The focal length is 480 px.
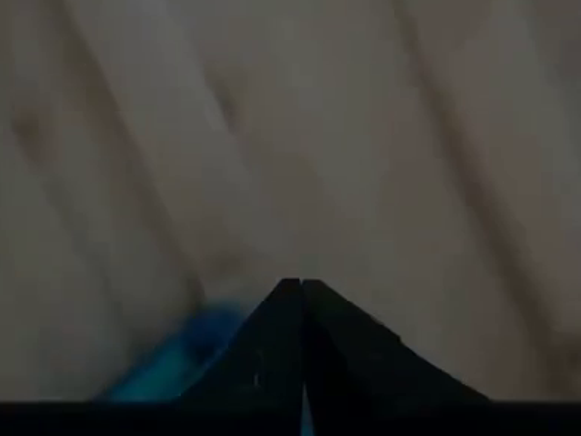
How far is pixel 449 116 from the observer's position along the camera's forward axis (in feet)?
0.706

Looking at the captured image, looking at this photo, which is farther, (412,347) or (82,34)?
(412,347)

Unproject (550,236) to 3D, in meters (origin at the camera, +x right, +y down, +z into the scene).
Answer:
(0.117, 0.008, 0.224)

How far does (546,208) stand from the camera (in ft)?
0.728

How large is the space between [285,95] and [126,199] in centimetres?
8.8

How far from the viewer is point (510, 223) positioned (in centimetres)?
22.3

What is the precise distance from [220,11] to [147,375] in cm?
17.0

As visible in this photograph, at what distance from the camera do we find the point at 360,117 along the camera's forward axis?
0.706 ft

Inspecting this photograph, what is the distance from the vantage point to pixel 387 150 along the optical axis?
0.218 meters

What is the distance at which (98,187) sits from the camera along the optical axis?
0.722ft

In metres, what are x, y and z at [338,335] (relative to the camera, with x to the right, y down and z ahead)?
(0.007, 0.018, 0.076)

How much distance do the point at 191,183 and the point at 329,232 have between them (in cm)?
6.8

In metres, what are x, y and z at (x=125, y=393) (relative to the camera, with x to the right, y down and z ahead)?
(-0.079, 0.083, 0.222)

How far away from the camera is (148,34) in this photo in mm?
209

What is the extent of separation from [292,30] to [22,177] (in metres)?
0.143

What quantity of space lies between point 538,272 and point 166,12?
0.205 metres

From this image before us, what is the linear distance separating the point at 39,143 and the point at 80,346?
10.2 cm

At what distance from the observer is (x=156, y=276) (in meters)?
0.227

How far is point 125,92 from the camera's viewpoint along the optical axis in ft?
0.699

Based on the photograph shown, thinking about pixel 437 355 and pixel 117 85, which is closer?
pixel 117 85
